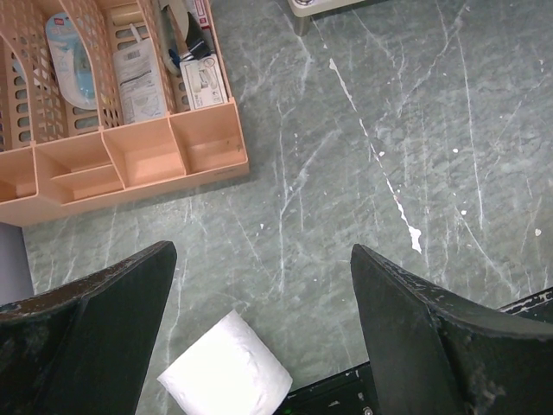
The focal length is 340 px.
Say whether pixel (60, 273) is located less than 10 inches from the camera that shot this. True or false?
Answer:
false
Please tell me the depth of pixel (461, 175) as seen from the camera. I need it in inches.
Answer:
19.4
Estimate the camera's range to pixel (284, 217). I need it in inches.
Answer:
18.5
